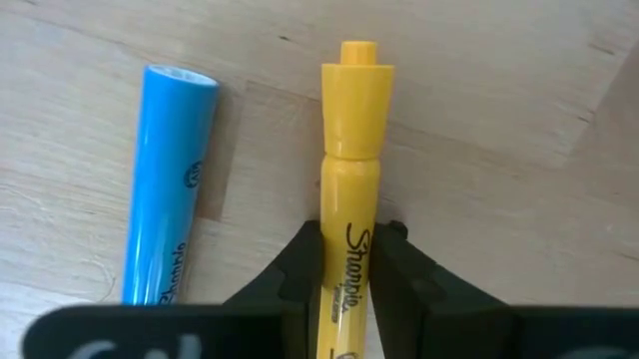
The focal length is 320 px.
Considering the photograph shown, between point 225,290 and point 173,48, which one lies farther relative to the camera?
point 225,290

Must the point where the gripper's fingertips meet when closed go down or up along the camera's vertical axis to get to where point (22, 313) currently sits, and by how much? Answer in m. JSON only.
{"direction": "down", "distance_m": 0.028}

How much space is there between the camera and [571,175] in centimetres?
8.9

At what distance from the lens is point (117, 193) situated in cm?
9.4

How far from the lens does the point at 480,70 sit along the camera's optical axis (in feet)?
0.264

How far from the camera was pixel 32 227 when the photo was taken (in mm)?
99

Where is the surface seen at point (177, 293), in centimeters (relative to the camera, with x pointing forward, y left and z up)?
(9.9, 4.3, -3.6)

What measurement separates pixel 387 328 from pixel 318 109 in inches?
2.41

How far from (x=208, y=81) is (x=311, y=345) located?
65 millimetres

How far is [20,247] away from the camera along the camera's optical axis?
0.101 m

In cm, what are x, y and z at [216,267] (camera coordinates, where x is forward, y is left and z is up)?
(10.2, 3.2, -2.8)

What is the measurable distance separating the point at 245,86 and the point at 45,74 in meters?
0.053

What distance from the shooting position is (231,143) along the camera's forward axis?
3.48 inches

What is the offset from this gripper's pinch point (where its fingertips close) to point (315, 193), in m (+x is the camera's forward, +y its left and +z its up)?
(-0.016, 0.011, 0.014)

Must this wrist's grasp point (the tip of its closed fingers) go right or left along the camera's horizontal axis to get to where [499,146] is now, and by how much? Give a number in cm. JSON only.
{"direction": "right", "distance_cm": 3.9}

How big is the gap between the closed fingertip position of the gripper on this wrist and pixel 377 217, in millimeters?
17

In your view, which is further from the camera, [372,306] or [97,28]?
[372,306]

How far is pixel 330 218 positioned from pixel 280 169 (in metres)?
0.021

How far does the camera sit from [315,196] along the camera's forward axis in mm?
94

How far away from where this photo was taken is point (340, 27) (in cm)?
7.8

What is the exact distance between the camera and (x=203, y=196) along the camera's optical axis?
94 mm

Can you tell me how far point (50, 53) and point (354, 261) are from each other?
0.096 metres

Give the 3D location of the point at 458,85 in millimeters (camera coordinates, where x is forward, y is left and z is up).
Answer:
(82, -36, 24)

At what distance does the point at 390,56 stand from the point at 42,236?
117 millimetres
